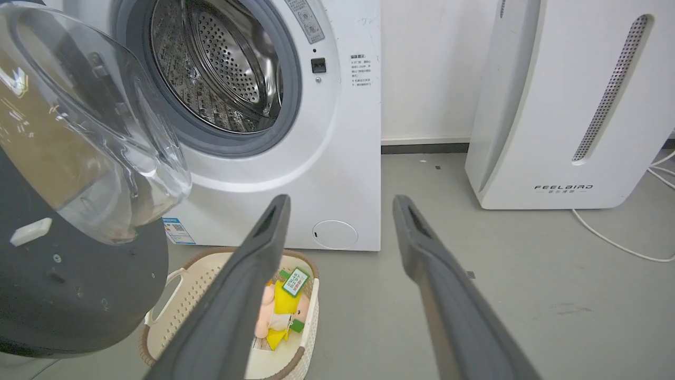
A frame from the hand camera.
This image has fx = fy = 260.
The point at (127, 36) sits 0.428 m from the camera.
By my estimate, the point at (235, 222) is 0.661 m from the camera.
Ranking the point at (601, 205) and the point at (276, 178) by depth, the farther comes out as the point at (601, 205).
The point at (252, 31) sits 0.733 m from the camera.
The camera is separated from the point at (620, 271) by 0.570 m.
The point at (583, 203) appears at a camera distance of 0.693 m.
